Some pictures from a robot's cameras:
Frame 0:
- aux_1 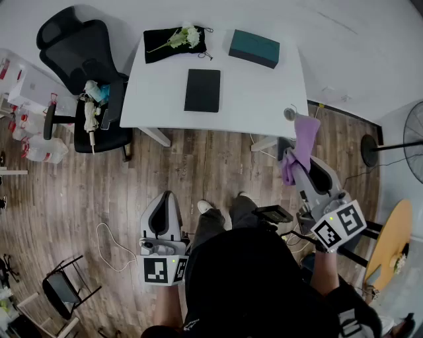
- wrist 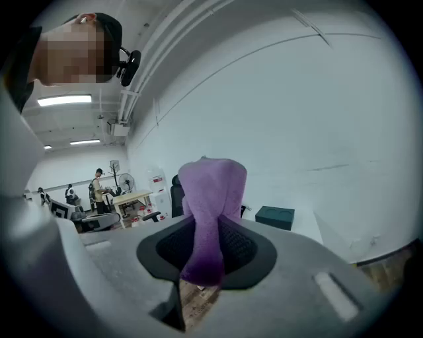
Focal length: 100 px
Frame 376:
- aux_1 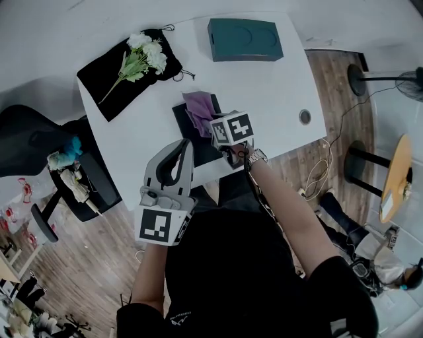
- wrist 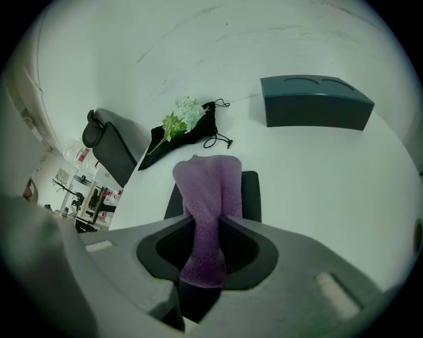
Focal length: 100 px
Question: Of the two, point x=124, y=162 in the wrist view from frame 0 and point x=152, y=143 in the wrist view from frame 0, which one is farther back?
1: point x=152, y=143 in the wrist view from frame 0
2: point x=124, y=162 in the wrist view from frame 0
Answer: 2

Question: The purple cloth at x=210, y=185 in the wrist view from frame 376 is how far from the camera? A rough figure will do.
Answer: 0.1m

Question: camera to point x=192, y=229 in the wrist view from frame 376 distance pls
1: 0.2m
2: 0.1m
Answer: 2

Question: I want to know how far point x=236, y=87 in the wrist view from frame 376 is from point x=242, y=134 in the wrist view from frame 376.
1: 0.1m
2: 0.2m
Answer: 2

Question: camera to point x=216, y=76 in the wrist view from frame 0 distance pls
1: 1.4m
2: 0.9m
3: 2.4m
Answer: 2

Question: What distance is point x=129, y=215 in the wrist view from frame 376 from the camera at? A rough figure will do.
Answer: 0.2m

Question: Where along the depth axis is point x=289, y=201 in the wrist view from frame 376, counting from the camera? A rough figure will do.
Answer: 0.1m

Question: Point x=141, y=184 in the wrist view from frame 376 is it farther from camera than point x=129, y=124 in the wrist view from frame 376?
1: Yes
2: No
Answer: 2

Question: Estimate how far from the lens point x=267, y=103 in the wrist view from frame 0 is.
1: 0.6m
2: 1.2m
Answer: 1

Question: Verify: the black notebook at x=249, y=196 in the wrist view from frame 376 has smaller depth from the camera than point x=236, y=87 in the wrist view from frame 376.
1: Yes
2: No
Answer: 1

